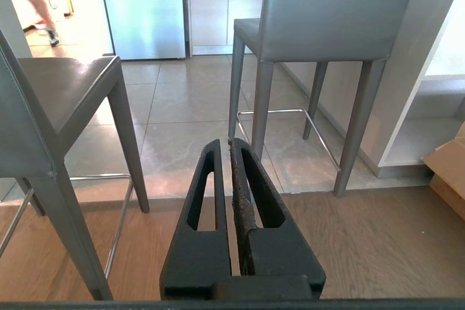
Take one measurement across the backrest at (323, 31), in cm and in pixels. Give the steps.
Real size ≈ 36.3 cm
Opposite edges: (259, 31), (398, 31)
Size in pixels = 398 − 259 = 139 px
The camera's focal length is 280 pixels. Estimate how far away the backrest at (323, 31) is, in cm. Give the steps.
Depth = focal length × real size / size in pixels = 280 × 36.3 / 139 = 73.1 cm
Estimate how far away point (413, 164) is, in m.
1.05
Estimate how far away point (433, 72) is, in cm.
85.2
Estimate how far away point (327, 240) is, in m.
0.91
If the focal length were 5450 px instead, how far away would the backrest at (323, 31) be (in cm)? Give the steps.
Depth = focal length × real size / size in pixels = 5450 × 36.3 / 139 = 1423.3 cm
